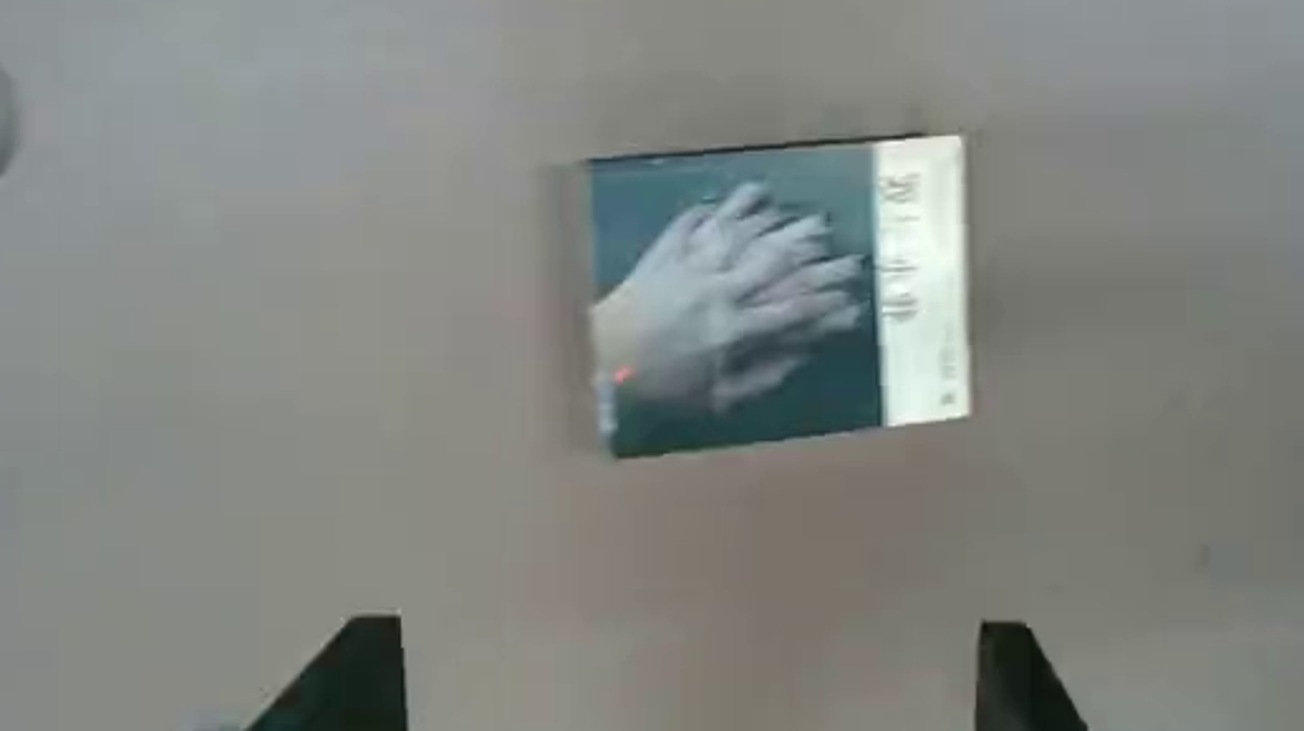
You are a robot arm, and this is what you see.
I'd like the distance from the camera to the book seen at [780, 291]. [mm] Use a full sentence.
By my estimate, the book seen at [780, 291] is 536 millimeters from the camera.
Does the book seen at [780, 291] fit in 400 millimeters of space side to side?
Yes.
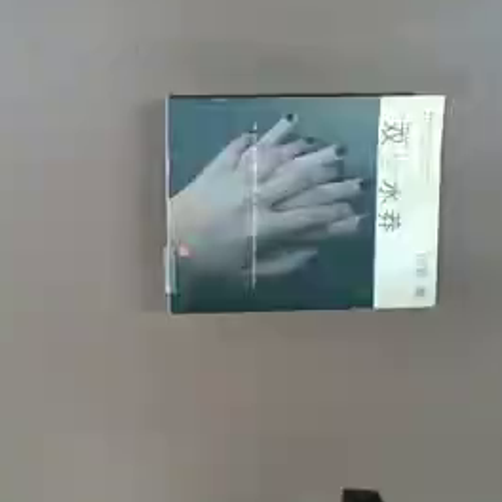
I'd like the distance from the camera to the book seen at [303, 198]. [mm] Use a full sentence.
By my estimate, the book seen at [303, 198] is 563 millimeters from the camera.
